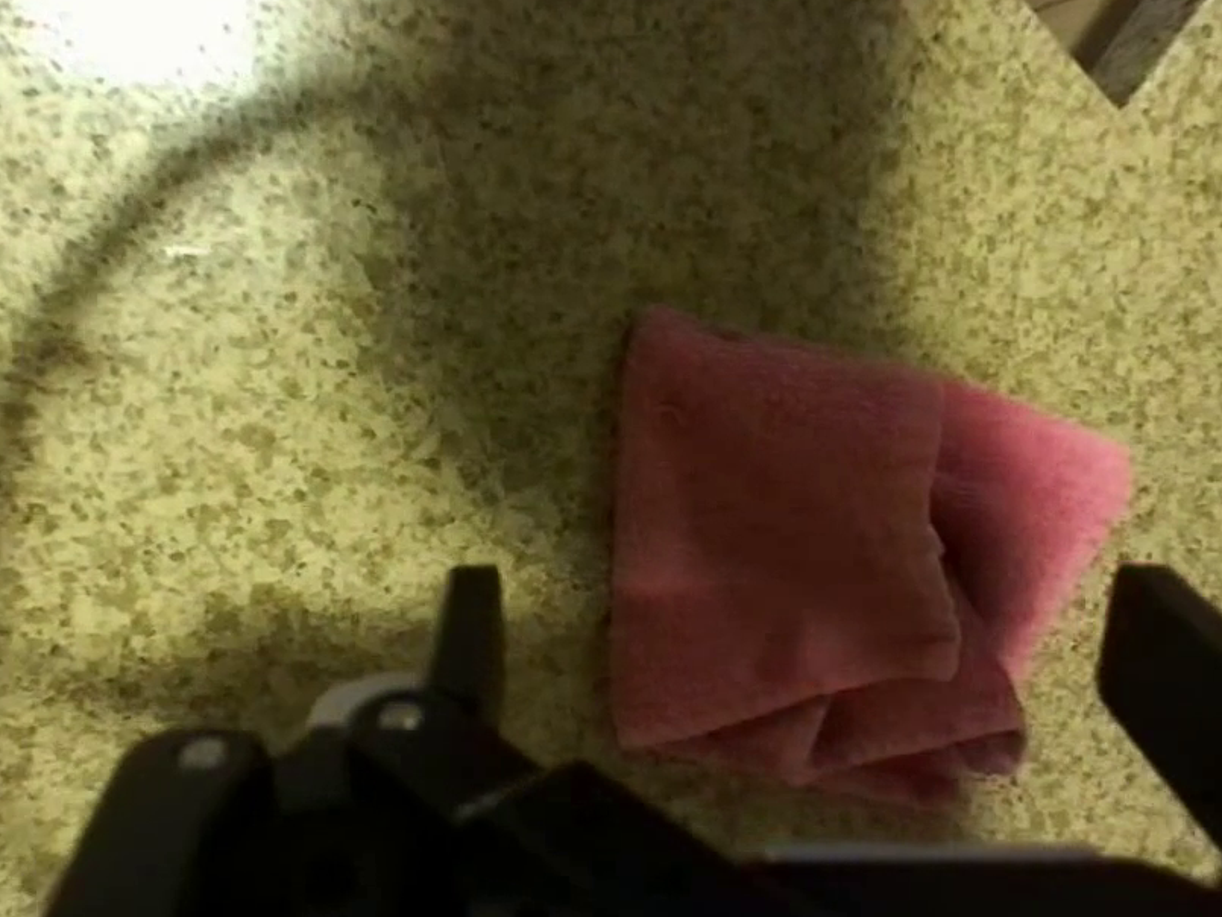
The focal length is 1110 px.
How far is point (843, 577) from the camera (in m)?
0.338
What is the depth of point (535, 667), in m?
0.342
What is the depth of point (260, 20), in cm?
29.2
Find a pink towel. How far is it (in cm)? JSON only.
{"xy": [869, 516], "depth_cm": 33.4}
